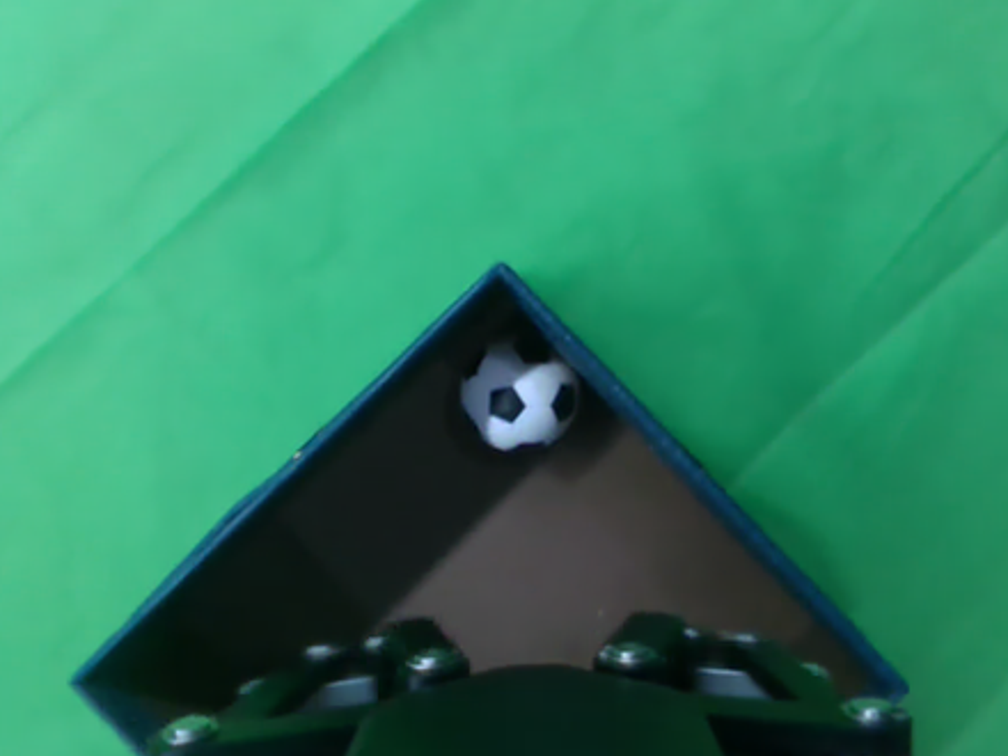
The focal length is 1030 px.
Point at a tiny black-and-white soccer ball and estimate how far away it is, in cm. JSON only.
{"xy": [521, 388], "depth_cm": 28.9}
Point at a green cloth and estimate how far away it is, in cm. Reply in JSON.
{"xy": [867, 172], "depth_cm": 33.3}
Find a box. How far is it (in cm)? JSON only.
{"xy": [408, 523], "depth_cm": 32.3}
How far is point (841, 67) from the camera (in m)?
0.334
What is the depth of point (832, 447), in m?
0.331
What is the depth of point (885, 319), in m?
0.332
